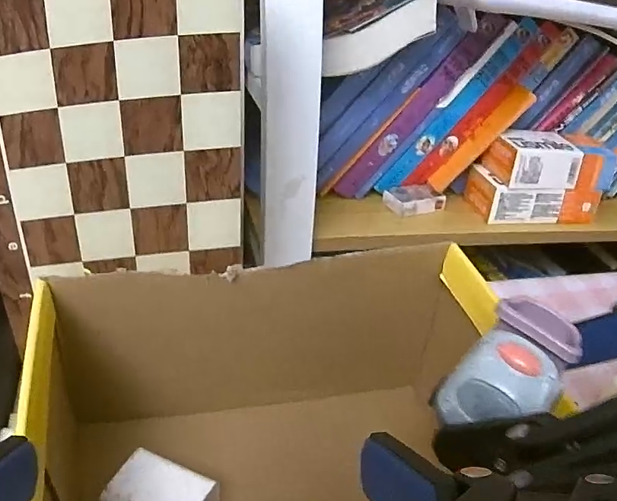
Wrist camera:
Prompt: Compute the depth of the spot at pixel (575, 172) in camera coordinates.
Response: Close to 52.5 cm.

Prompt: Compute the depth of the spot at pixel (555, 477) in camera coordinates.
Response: Close to 11.6 cm.

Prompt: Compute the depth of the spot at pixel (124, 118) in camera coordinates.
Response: Close to 26.8 cm.

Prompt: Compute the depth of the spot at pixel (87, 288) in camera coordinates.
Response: Close to 27.6 cm.

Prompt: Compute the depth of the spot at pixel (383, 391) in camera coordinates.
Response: Close to 38.4 cm.

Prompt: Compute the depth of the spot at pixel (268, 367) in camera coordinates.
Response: Close to 34.1 cm.

